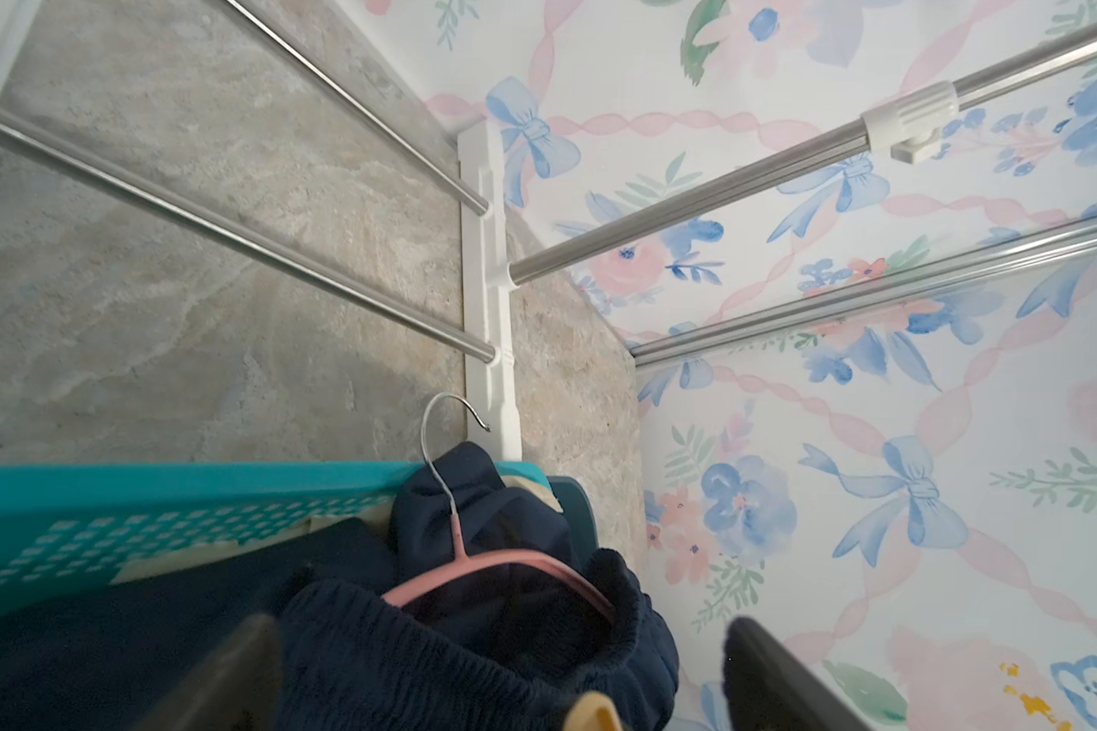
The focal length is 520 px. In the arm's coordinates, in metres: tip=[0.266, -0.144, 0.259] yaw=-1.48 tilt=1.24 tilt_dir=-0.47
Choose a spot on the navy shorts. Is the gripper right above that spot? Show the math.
Navy shorts: pixel (423, 674)
Spot straight below the gripper: (107, 631)
Offset right in the image: about 0.069 m
Offset up in the image: about -0.012 m
Image right, in the arm's axes = (cos(yaw), sin(yaw)) = (cos(-1.48), sin(-1.48)) = (0.091, -0.996)
Image up, in the arm's axes = (-sin(yaw), cos(yaw)) = (0.996, 0.091)
Move = offset right * image right + offset up * image up = 0.069 * (0.091, -0.996) + (-0.012) * (0.996, 0.091) = (-0.006, -0.070) m
New position = tip + move = (0.266, -0.144) + (-0.006, -0.070) = (0.260, -0.214) m
Length of the move = sqrt((-0.006)^2 + (-0.070)^2) = 0.070 m
Lined up (within 0.02 m)? 0.070 >= 0.02, so no
